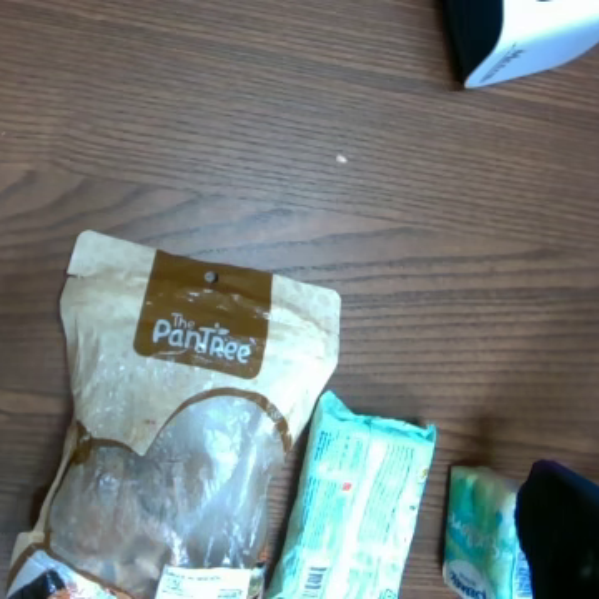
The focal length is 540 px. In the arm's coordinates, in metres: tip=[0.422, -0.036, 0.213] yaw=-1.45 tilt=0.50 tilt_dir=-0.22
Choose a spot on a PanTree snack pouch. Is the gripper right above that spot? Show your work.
PanTree snack pouch: pixel (205, 340)
Where the gripper would land: (162, 369)
Gap right in the image ~ 0.023 m
Gap up in the image ~ 0.014 m
Image right, in the arm's axes = (cos(yaw), sin(yaw)) = (cos(-1.45), sin(-1.45)) = (0.121, -0.993)
Image up, in the arm's axes = (-sin(yaw), cos(yaw)) = (0.993, 0.121)
Move = gap right * image right + gap up * image up = 0.023 * (0.121, -0.993) + 0.014 * (0.993, 0.121) = (0.017, -0.021) m
Goal = tip + move = (0.422, -0.036) + (0.017, -0.021) = (0.439, -0.057) m
Distance to move = sqrt(0.017**2 + (-0.021)**2) = 0.027 m
Lined up (within 0.02 m)? 0.027 >= 0.02, so no
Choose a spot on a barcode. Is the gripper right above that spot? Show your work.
Barcode: pixel (316, 573)
Where the gripper would land: (162, 369)
Gap right in the image ~ 0.089 m
Gap up in the image ~ -0.117 m
Image right, in the arm's axes = (cos(yaw), sin(yaw)) = (cos(-1.45), sin(-1.45)) = (0.121, -0.993)
Image up, in the arm's axes = (-sin(yaw), cos(yaw)) = (0.993, 0.121)
Move = gap right * image right + gap up * image up = 0.089 * (0.121, -0.993) + (-0.117) * (0.993, 0.121) = (-0.105, -0.103) m
Goal = tip + move = (0.422, -0.036) + (-0.105, -0.103) = (0.317, -0.139) m
Distance to move = sqrt((-0.105)**2 + (-0.103)**2) = 0.147 m
Lined up (within 0.02 m)? 0.147 >= 0.02, so no
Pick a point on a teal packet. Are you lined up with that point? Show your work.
Teal packet: pixel (368, 460)
Where the gripper would land: (162, 369)
Gap right in the image ~ 0.117 m
Gap up in the image ~ -0.052 m
Image right, in the arm's axes = (cos(yaw), sin(yaw)) = (cos(-1.45), sin(-1.45)) = (0.121, -0.993)
Image up, in the arm's axes = (-sin(yaw), cos(yaw)) = (0.993, 0.121)
Move = gap right * image right + gap up * image up = 0.117 * (0.121, -0.993) + (-0.052) * (0.993, 0.121) = (-0.037, -0.122) m
Goal = tip + move = (0.422, -0.036) + (-0.037, -0.122) = (0.385, -0.158) m
Distance to move = sqrt((-0.037)**2 + (-0.122)**2) = 0.127 m
Lined up (within 0.02 m)? 0.127 >= 0.02, so no
